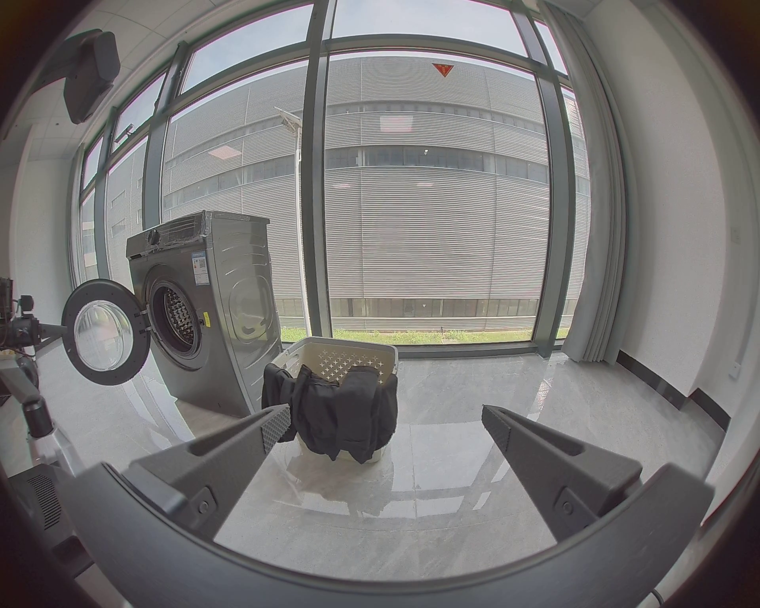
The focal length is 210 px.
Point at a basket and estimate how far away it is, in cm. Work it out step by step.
Pixel: (328, 358)
Opposite edges: (280, 354), (397, 366)
Apparent size = sqrt((397 - 280)^2 + (366 - 354)^2) = 118 px
Actual size: about 40.5 cm
Distance from the camera = focal length * actual size / apparent size = 210 * 40.5 / 118 = 72.1 cm
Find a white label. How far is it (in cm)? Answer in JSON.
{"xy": [199, 256], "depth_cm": 52.0}
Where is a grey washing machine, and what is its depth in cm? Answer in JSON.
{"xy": [202, 309], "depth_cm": 57.6}
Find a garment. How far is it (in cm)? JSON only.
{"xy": [352, 417], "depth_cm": 44.5}
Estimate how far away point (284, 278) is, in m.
1.188
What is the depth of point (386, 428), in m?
0.479
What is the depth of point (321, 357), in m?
0.787
